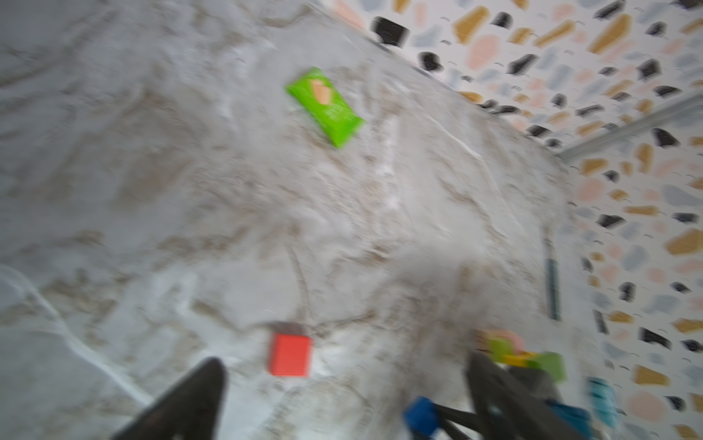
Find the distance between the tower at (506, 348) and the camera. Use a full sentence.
From the lens, the tower at (506, 348) is about 34.0 cm away.
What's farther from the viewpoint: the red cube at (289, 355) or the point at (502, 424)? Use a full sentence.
Depth comparison of the red cube at (289, 355) and the point at (502, 424): the farther is the red cube at (289, 355).
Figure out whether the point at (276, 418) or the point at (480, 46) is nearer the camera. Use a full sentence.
Of the point at (480, 46) and the point at (276, 418), the lower depth value goes to the point at (276, 418).
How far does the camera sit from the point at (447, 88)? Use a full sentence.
From where the picture was taken, the point at (447, 88) is about 47.0 cm away.
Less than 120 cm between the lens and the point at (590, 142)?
Yes.
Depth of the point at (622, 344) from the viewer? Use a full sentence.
The point at (622, 344) is at a depth of 61.3 cm.
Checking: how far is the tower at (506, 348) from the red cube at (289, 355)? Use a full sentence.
distance from the tower at (506, 348) to the red cube at (289, 355) is roughly 30.2 cm
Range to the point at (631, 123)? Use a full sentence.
The range from the camera to the point at (631, 123) is 61.3 cm.
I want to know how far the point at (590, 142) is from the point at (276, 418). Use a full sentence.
In the real scene, the point at (590, 142) and the point at (276, 418) are separated by 93.9 cm, point to point.
